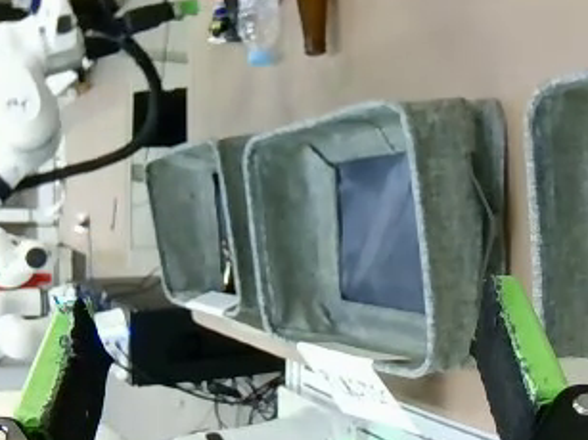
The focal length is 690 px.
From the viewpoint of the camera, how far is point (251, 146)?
0.732 m

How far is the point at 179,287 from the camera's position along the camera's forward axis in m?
1.057

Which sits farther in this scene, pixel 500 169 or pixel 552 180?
pixel 500 169

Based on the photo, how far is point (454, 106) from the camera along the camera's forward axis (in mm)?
535

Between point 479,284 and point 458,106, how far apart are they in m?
0.142

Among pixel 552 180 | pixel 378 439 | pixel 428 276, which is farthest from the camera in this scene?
pixel 378 439

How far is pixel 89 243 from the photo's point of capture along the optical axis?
2743 mm

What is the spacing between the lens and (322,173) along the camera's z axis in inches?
30.24

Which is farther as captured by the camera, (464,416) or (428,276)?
(464,416)

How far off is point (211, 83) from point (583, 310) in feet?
2.611

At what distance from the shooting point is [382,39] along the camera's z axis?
2.287 feet

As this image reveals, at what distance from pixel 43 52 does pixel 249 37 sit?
276 mm

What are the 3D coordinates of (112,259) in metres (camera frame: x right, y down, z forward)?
(-0.689, 0.157, 2.591)

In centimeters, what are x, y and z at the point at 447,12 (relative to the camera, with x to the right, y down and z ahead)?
(14.2, -18.8, 60.7)

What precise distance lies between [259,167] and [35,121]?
319 mm

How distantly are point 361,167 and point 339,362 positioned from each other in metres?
0.210

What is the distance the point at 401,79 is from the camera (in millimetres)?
675

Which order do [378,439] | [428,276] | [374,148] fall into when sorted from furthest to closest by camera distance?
[378,439], [374,148], [428,276]

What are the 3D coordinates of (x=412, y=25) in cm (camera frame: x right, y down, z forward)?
(11.6, -18.7, 65.1)

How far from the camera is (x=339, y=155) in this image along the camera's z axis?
0.737 m

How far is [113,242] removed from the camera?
2.559m

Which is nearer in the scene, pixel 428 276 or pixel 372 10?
pixel 428 276

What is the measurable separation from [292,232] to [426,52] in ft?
0.835
